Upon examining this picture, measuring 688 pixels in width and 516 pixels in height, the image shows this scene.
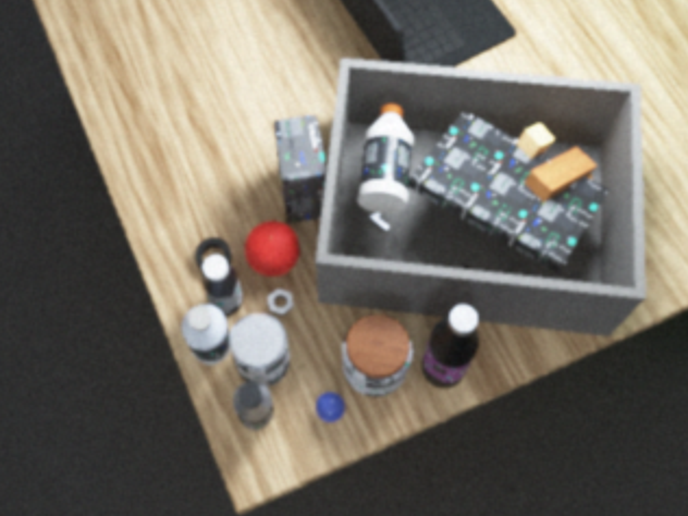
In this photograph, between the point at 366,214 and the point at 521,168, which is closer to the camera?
the point at 521,168

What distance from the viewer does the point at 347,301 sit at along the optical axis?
1.372 m

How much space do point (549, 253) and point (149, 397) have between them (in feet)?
3.622

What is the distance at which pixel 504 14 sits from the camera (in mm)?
1548

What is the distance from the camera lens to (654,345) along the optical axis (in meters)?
2.144

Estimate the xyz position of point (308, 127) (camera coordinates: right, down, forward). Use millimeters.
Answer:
(-48, -177, 1316)

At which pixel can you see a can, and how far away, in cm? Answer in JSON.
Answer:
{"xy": [260, 349], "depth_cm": 125.6}

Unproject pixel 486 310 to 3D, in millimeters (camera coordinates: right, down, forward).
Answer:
(189, 68, 1337)

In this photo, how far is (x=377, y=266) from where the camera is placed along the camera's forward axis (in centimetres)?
123.3

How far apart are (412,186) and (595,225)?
0.296m

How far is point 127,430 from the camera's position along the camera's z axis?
2064 mm

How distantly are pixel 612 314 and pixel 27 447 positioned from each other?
1301 mm

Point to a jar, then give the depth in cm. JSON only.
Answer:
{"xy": [375, 355], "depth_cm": 125.7}

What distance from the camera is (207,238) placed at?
1405mm

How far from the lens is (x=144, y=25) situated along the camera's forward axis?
1551 mm

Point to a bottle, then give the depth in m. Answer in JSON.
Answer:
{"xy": [451, 349], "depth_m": 1.204}

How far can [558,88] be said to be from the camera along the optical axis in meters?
1.333

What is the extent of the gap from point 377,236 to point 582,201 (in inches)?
11.35
